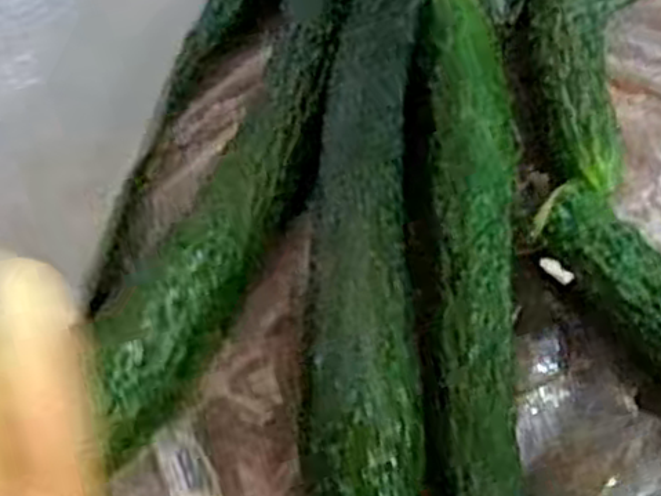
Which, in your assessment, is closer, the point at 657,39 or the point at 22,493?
the point at 22,493

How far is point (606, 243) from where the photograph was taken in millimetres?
347

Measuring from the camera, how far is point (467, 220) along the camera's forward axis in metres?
0.349

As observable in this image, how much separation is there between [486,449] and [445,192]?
0.304 ft

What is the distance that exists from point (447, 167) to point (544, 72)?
0.063 metres

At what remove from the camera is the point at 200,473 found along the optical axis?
1.161ft

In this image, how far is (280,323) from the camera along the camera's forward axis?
1.208 ft

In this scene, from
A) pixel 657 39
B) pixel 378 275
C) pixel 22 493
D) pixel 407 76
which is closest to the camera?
pixel 22 493

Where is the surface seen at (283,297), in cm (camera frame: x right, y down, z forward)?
(-1.7, 1.9, 37.1)

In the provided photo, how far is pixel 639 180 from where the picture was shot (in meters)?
0.383

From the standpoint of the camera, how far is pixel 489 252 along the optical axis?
1.145 ft

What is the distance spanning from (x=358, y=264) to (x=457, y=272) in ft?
0.123

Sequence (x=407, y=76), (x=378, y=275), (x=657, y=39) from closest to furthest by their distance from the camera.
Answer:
1. (x=378, y=275)
2. (x=407, y=76)
3. (x=657, y=39)

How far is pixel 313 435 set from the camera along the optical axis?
1.060ft

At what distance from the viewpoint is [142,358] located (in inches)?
12.75

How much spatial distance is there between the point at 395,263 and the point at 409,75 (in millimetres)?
81

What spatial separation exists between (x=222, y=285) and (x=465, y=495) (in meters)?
0.112

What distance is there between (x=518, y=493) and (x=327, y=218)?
0.113 meters

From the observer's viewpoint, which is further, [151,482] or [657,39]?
[657,39]

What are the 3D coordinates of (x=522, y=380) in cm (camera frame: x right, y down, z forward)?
(7.1, 4.9, 35.8)

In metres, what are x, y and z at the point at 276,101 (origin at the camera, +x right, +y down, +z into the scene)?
(-0.020, -0.057, 0.382)

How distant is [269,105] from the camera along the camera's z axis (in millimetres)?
383

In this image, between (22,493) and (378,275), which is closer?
(22,493)
